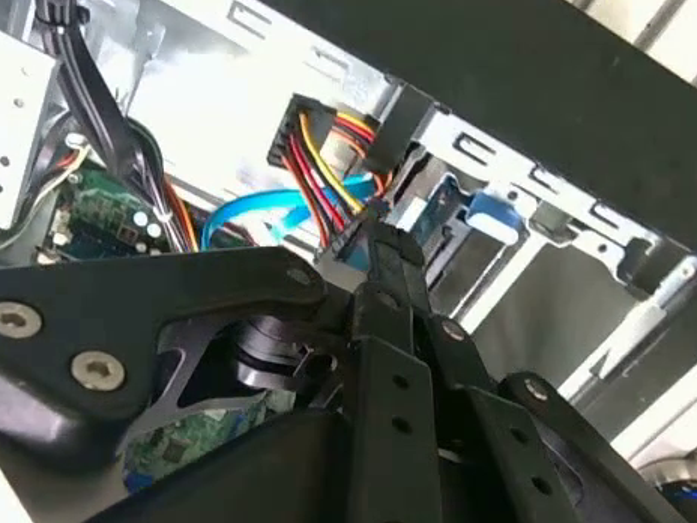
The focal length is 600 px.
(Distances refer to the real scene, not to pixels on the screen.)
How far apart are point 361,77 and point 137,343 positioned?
0.105 meters

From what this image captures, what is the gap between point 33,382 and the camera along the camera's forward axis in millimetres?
65

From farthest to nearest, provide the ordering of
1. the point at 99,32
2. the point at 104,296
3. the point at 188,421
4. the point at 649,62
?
1. the point at 188,421
2. the point at 99,32
3. the point at 649,62
4. the point at 104,296

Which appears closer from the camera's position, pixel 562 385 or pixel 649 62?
pixel 649 62

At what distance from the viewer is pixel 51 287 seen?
0.079 meters

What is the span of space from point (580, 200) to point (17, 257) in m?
0.345

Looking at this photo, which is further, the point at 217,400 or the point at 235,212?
the point at 235,212

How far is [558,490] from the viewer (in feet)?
0.275

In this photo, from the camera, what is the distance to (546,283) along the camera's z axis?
295 millimetres

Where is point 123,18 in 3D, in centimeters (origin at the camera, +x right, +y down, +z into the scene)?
(-9.6, -10.4, 25.8)

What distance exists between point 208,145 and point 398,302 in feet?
0.826

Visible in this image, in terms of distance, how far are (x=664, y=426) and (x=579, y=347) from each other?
10.98 inches

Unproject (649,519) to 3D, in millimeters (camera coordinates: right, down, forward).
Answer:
(49, 42, 94)

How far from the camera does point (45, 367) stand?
6.7 centimetres

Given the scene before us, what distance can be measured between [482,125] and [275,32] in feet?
0.193

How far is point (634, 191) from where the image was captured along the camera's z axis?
167 mm

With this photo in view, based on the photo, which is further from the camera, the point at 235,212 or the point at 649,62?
the point at 235,212

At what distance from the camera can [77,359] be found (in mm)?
70

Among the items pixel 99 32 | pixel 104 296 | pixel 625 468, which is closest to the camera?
pixel 104 296

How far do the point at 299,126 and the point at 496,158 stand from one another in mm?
61

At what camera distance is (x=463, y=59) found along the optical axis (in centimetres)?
15.2

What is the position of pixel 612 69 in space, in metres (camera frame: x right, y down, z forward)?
(0.066, -0.048, 0.152)

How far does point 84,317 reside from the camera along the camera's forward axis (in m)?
0.077
